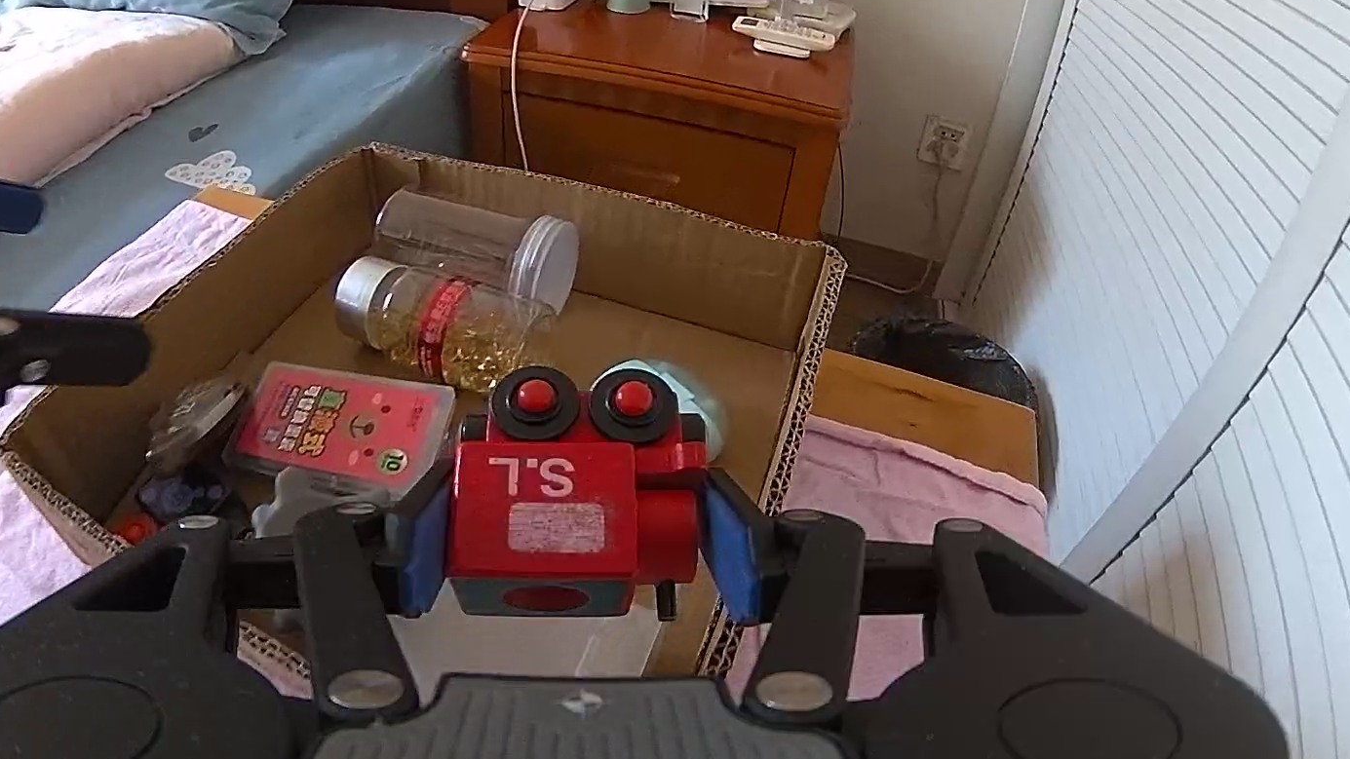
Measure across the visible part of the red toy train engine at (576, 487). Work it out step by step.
Real span ≈ 4.3 cm
Endpoints: (573, 614), (579, 391)
Span in the image = √((579 - 573)² + (614 - 391)²) = 223 px
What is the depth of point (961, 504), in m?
0.28
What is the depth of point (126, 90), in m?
0.72
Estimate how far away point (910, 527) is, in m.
0.28
